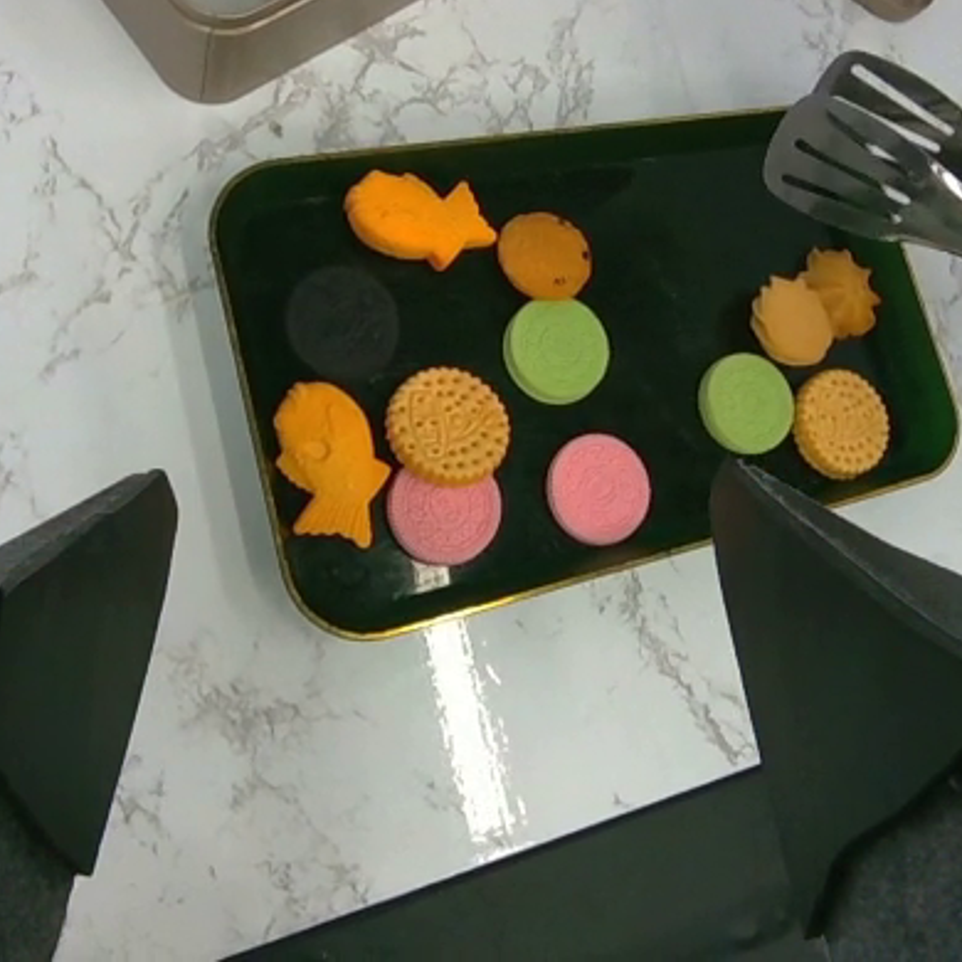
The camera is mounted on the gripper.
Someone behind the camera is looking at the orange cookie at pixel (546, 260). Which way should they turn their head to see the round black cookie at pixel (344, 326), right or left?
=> left
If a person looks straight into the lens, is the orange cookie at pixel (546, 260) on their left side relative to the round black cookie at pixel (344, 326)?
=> yes
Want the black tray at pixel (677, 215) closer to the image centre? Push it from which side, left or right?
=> right
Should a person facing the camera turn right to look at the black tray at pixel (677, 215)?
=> no
